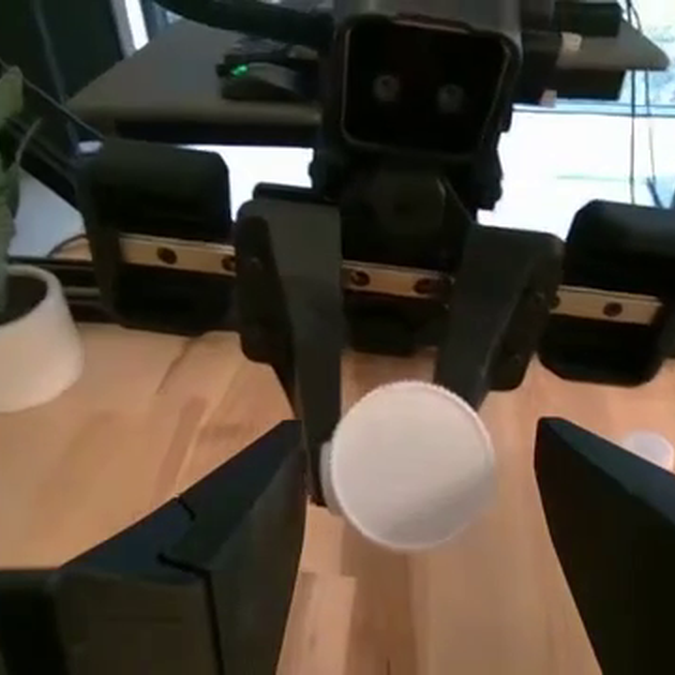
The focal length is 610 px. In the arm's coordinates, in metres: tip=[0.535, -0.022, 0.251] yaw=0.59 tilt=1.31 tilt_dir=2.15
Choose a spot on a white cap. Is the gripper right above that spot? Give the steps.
White cap: pixel (409, 452)
Going straight down, the gripper lands at: (434, 442)
Offset right in the image ≈ -0.004 m
Offset up in the image ≈ -0.007 m
Image right, in the arm's axes = (cos(yaw), sin(yaw)) = (cos(0.59), sin(0.59)) = (0.831, 0.556)
Image up, in the arm's axes = (-sin(yaw), cos(yaw)) = (-0.556, 0.831)
Move = offset right · image right + offset up · image up = -0.004 · (0.831, 0.556) + (-0.007) · (-0.556, 0.831) = (0.001, -0.008) m
Goal = tip + move = (0.535, -0.022) + (0.001, -0.008) = (0.536, -0.030) m
Distance to move = √(0.001² + (-0.008)²) = 0.008 m
Lined up (within 0.02 m)? 0.008 < 0.02, so yes
